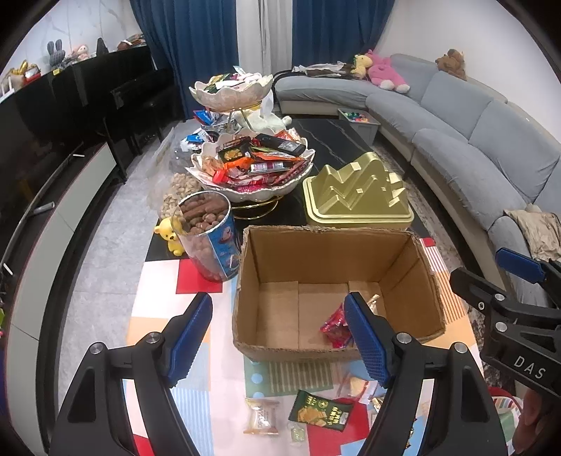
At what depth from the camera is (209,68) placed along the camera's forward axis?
1666mm

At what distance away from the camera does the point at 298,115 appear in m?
1.644

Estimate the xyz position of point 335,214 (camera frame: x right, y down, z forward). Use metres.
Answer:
(0.094, -0.039, 0.341)

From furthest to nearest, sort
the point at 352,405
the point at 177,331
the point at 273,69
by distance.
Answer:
the point at 273,69 > the point at 352,405 > the point at 177,331

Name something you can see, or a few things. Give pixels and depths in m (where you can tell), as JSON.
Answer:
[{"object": "open cardboard box", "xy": [329, 242], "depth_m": 0.277}, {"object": "pink-red hawthorn packet", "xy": [336, 324], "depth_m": 0.288}, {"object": "small wrapped biscuit", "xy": [261, 415], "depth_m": 0.221}, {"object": "gold mountain-shaped tin", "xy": [355, 191], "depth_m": 0.329}, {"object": "green packet", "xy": [319, 414], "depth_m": 0.232}, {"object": "grey sofa", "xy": [473, 147]}]

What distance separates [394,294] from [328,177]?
0.219 meters

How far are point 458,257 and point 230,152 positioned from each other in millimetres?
1167

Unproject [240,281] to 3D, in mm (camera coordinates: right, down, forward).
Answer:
(-39, 44, 220)

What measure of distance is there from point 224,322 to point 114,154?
1.558 metres

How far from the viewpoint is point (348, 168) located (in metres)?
0.330

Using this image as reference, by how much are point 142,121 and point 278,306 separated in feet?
6.364

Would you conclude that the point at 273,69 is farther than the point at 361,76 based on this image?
Yes

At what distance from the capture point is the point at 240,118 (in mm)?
695

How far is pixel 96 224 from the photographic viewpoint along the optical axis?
42.12 inches

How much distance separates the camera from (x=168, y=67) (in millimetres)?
1532

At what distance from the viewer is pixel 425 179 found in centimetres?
101.0

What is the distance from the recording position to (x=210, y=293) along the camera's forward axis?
375 millimetres

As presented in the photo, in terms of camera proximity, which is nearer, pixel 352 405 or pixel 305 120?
pixel 352 405
